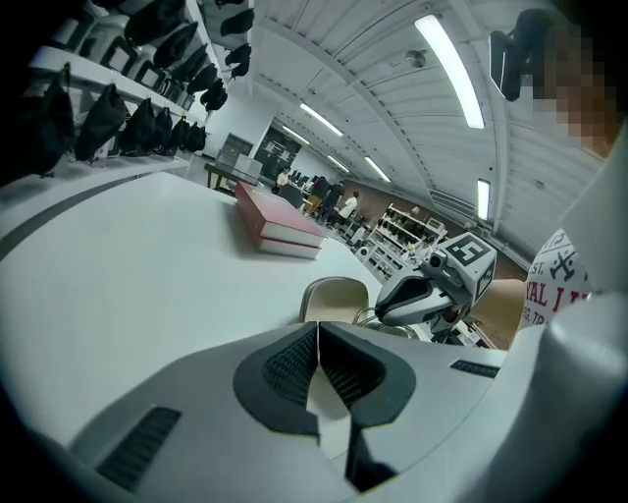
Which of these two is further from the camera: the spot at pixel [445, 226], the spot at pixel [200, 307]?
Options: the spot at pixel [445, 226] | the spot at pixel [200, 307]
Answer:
the spot at pixel [445, 226]
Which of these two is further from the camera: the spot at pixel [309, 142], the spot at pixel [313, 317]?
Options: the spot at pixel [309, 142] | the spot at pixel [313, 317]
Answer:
the spot at pixel [309, 142]
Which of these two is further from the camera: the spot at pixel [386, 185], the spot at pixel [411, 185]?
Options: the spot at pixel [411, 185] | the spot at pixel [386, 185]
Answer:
the spot at pixel [386, 185]
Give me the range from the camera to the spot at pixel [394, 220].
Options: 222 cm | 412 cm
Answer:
412 cm
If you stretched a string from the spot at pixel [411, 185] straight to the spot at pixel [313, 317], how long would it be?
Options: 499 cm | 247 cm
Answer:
499 cm
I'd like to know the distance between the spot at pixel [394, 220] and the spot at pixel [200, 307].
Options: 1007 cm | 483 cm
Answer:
483 cm
